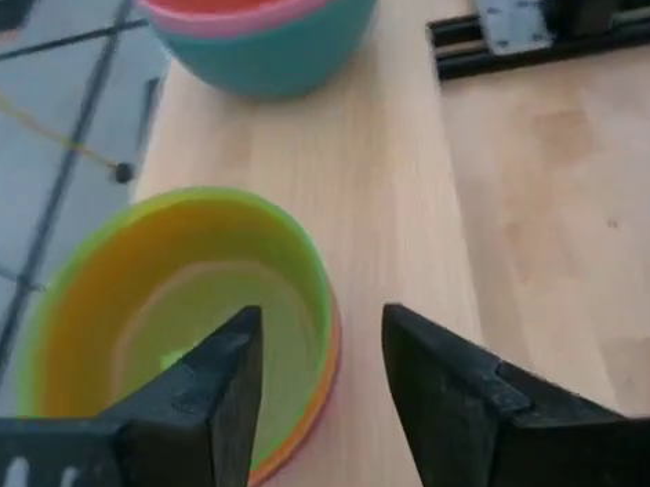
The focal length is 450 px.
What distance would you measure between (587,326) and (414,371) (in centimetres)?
29.3

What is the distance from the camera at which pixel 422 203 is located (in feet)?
0.739

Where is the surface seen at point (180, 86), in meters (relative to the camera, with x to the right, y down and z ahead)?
(-0.099, -0.107, 0.297)

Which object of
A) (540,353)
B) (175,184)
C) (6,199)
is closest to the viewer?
(175,184)

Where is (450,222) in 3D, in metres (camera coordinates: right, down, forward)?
(0.059, -0.010, 0.218)

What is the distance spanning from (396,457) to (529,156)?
1.028ft

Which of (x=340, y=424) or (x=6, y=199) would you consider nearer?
(x=340, y=424)

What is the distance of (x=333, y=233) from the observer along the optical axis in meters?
0.224

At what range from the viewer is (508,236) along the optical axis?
0.368 meters

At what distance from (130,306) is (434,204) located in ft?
0.492

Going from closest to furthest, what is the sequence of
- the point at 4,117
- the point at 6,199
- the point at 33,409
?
the point at 33,409
the point at 6,199
the point at 4,117

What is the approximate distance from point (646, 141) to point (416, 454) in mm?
407

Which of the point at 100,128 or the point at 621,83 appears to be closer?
the point at 621,83

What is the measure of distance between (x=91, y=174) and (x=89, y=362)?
5.490 ft

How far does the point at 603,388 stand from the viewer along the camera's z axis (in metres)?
0.306

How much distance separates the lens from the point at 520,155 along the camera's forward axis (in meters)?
0.402

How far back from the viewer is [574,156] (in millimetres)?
393

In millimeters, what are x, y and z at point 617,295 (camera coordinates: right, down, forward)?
(206, 37, 333)

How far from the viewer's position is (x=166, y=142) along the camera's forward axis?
0.273 metres

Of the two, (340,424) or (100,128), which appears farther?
(100,128)

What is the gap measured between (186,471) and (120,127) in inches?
74.85

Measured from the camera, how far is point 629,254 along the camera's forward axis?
1.133 ft

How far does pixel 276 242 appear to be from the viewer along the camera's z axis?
0.183m
